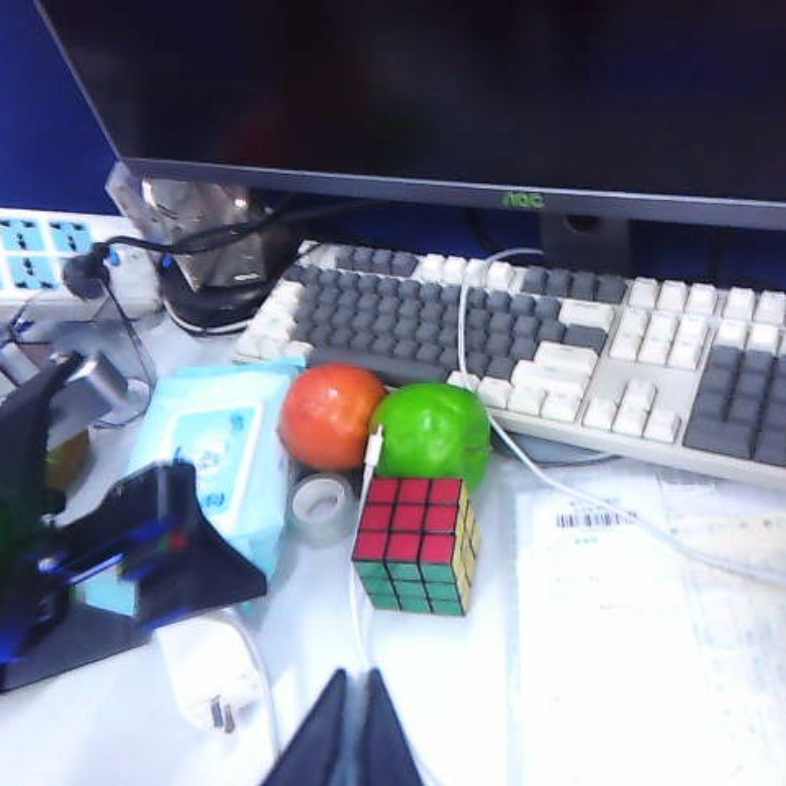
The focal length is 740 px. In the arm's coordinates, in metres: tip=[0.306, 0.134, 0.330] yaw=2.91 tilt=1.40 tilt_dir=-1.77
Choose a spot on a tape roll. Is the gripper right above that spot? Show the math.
Tape roll: at (323, 503)
Going straight down, the gripper lands: below the image
Error right in the image: about -0.127 m
Error up in the image: about 0.280 m
Image right, in the arm's axes = (cos(yaw), sin(yaw)) = (cos(2.91), sin(2.91)) = (-0.973, 0.230)
Image up, in the arm's axes = (-sin(yaw), cos(yaw)) = (-0.230, -0.973)
Move = error right * image right + error up * image up = -0.127 * (-0.973, 0.230) + 0.280 * (-0.230, -0.973) = (0.059, -0.302) m
Target = tip + move = (0.306, 0.134) + (0.059, -0.302) = (0.365, -0.168) m
Distance to move = sqrt(0.059^2 + (-0.302)^2) = 0.308 m
Lined up (within 0.02 m)? 0.308 >= 0.02, so no
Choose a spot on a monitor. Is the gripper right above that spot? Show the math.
Monitor: at (785, 113)
Going straight down, the gripper lands: below the image
Error right in the image: about 0.151 m
Error up in the image: about 0.283 m
Image right, in the arm's axes = (cos(yaw), sin(yaw)) = (cos(2.91), sin(2.91)) = (-0.973, 0.230)
Image up, in the arm's axes = (-sin(yaw), cos(yaw)) = (-0.230, -0.973)
Move = error right * image right + error up * image up = 0.151 * (-0.973, 0.230) + 0.283 * (-0.230, -0.973) = (-0.212, -0.241) m
Target = tip + move = (0.306, 0.134) + (-0.212, -0.241) = (0.094, -0.107) m
Distance to move = sqrt((-0.212)^2 + (-0.241)^2) = 0.321 m
Lined up (within 0.02 m)? 0.321 >= 0.02, so no
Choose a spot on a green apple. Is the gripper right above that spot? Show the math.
Green apple: at (436, 421)
Going straight down, the gripper lands: below the image
Error right in the image: about -0.035 m
Error up in the image: about 0.279 m
Image right, in the arm's axes = (cos(yaw), sin(yaw)) = (cos(2.91), sin(2.91)) = (-0.973, 0.230)
Image up, in the arm's axes = (-sin(yaw), cos(yaw)) = (-0.230, -0.973)
Move = error right * image right + error up * image up = -0.035 * (-0.973, 0.230) + 0.279 * (-0.230, -0.973) = (-0.030, -0.280) m
Target = tip + move = (0.306, 0.134) + (-0.030, -0.280) = (0.276, -0.146) m
Distance to move = sqrt((-0.030)^2 + (-0.280)^2) = 0.282 m
Lined up (within 0.02 m)? 0.282 >= 0.02, so no
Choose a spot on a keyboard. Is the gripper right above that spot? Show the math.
Keyboard: at (701, 377)
Going straight down, the gripper lands: below the image
Error right in the image: about 0.130 m
Error up in the image: about 0.318 m
Image right, in the arm's axes = (cos(yaw), sin(yaw)) = (cos(2.91), sin(2.91)) = (-0.973, 0.230)
Image up, in the arm's axes = (-sin(yaw), cos(yaw)) = (-0.230, -0.973)
Move = error right * image right + error up * image up = 0.130 * (-0.973, 0.230) + 0.318 * (-0.230, -0.973) = (-0.200, -0.280) m
Target = tip + move = (0.306, 0.134) + (-0.200, -0.280) = (0.106, -0.146) m
Distance to move = sqrt((-0.200)^2 + (-0.280)^2) = 0.344 m
Lined up (within 0.02 m)? 0.344 >= 0.02, so no
